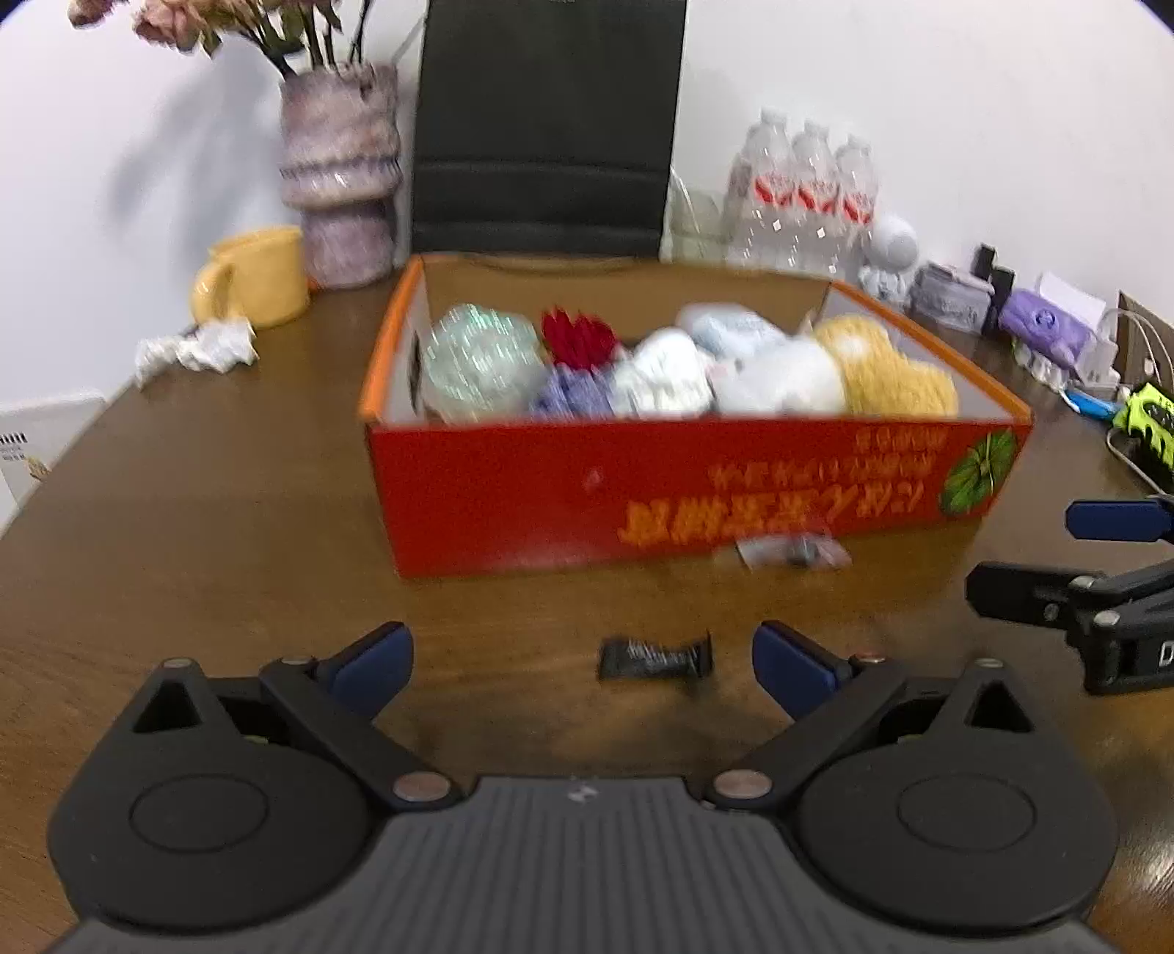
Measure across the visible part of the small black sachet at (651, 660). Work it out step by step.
True size ≈ 4.0 cm
Opposite edges: (597, 664), (713, 657)
Size in the image = √((713 - 597)² + (664 - 657)²) = 116 px
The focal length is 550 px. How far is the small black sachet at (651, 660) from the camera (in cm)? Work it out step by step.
Distance from the camera = focal length × true size / size in the image = 550 × 4.0 / 116 = 19.0 cm
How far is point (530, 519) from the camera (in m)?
0.193
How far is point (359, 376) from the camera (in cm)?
34.6
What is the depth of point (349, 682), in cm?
10.5
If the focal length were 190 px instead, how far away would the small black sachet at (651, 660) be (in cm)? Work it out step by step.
Distance from the camera = focal length × true size / size in the image = 190 × 4.0 / 116 = 6.6 cm
